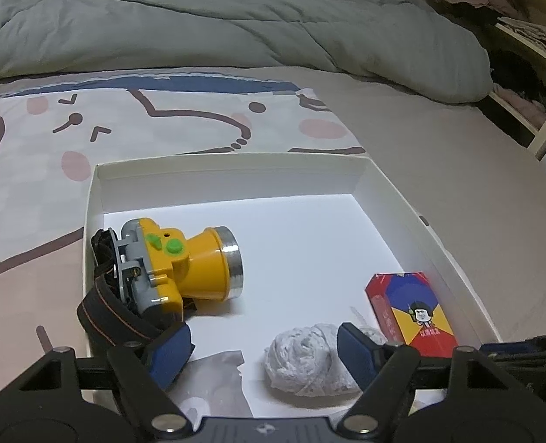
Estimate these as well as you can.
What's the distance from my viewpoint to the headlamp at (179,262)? 0.177 metres
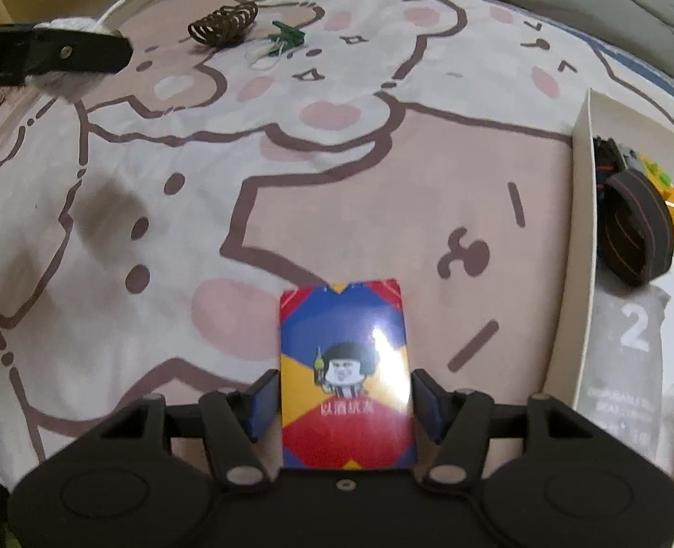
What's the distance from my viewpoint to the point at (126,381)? 0.171 metres
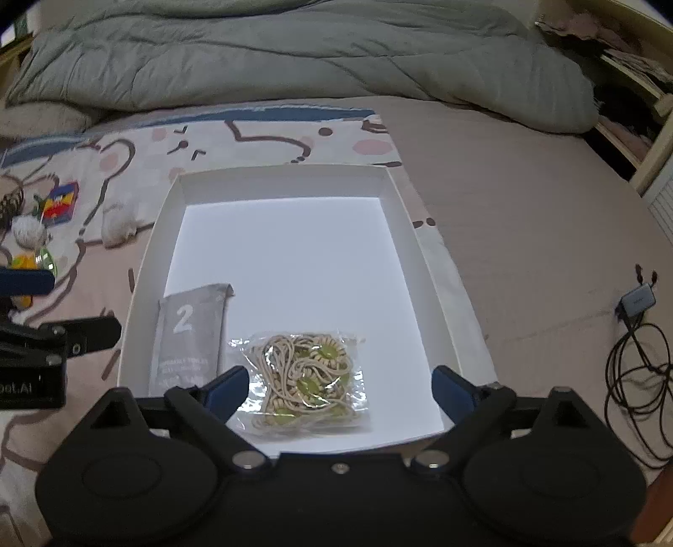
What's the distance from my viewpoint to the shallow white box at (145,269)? 0.259 metres
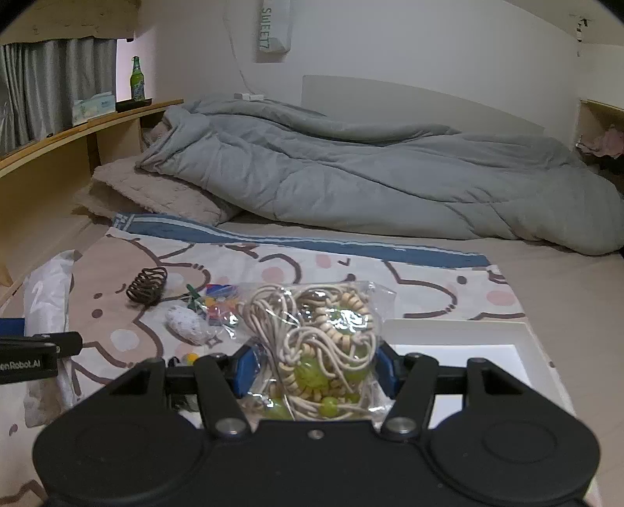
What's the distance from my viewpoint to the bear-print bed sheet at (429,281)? 0.560 metres
